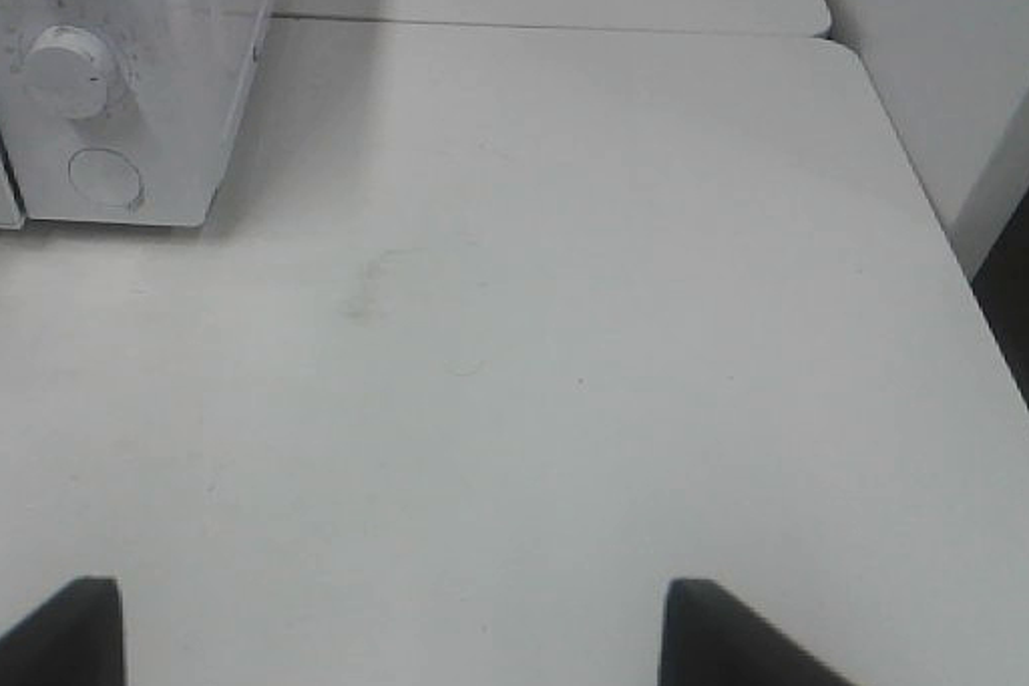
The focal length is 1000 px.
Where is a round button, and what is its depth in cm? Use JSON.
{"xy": [103, 174], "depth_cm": 50.0}
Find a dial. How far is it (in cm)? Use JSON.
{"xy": [71, 77], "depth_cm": 44.2}
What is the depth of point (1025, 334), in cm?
53.2
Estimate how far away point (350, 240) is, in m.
0.55
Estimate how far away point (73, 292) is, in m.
0.51
